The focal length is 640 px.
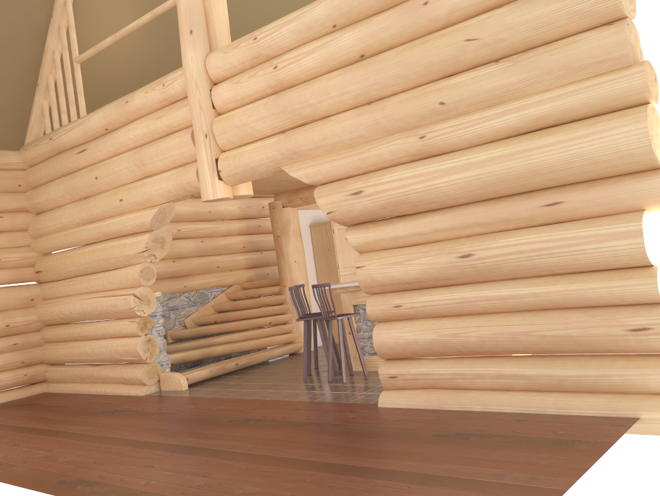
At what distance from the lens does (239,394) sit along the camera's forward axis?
866 cm

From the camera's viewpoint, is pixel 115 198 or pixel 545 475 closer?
pixel 545 475

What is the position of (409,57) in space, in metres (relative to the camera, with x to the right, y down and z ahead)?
(0.78, -1.86, 6.31)

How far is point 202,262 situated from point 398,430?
740cm

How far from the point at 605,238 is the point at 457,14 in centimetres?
255

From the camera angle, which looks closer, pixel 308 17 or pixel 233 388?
pixel 308 17

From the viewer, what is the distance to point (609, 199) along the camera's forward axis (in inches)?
207

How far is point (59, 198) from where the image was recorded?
11.0 metres

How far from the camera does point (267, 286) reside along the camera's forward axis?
1276 centimetres

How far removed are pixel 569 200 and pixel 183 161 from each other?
5.38m

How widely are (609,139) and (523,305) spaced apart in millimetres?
1611

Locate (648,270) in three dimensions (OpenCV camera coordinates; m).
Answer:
(2.55, 0.18, 5.10)

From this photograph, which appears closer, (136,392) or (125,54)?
(136,392)

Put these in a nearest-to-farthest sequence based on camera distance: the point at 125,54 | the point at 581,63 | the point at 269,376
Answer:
the point at 581,63 < the point at 269,376 < the point at 125,54

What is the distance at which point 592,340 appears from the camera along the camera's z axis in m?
5.32

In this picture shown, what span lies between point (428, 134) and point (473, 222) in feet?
3.23

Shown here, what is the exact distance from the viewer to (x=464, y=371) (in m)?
6.16

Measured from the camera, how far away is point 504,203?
5901 mm

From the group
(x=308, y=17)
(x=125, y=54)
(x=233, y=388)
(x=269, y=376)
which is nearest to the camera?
(x=308, y=17)

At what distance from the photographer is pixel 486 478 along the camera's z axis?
423cm

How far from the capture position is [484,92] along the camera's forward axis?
229 inches

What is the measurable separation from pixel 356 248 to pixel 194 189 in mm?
2818

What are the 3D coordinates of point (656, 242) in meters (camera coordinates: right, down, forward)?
(2.69, -0.05, 5.25)
